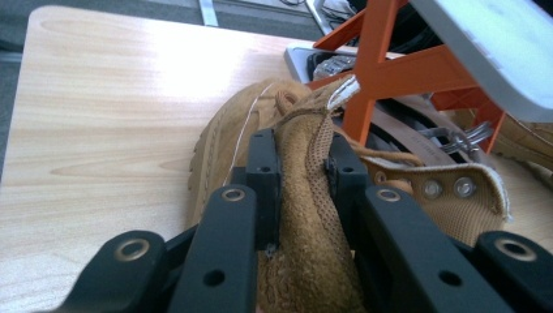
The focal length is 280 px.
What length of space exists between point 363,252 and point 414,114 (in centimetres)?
32.9

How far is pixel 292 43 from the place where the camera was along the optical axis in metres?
0.414

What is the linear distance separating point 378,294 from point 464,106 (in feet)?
1.427

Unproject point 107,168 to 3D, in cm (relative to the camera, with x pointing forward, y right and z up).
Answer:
(22.4, -13.4, -1.0)

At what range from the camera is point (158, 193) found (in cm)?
22.8

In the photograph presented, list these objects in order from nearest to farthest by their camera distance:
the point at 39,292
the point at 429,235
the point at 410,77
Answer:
the point at 429,235 → the point at 39,292 → the point at 410,77

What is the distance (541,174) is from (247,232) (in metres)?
0.620

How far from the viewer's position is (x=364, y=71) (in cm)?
26.1

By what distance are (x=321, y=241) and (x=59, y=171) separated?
219 millimetres

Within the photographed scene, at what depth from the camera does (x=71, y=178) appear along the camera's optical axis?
0.211 m

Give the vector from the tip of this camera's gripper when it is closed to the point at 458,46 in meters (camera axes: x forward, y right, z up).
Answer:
(0.074, 0.113, 0.067)

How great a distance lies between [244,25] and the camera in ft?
4.954

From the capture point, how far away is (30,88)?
23.7 cm

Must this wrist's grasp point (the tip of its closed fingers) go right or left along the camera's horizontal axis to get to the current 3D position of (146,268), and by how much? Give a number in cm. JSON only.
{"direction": "left", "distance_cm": 3.0}

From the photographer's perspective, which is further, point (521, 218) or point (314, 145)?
point (521, 218)

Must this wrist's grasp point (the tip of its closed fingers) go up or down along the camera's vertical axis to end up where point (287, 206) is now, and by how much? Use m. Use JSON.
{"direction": "down", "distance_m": 0.020}

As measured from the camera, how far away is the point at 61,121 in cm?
23.1

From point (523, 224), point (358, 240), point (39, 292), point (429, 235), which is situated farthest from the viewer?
point (523, 224)

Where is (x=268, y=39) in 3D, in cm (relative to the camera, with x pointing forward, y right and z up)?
(40.0, -1.2, 16.6)

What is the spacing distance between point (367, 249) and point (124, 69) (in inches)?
11.51

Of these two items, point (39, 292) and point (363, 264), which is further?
point (39, 292)

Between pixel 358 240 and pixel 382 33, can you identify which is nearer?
pixel 358 240

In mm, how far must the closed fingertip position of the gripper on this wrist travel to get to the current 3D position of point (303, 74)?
279

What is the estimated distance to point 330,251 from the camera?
7.8 centimetres

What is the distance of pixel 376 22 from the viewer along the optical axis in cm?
24.7

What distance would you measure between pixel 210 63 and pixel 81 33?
0.131 metres

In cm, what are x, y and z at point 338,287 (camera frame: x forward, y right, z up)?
(7.3, 1.6, -3.4)
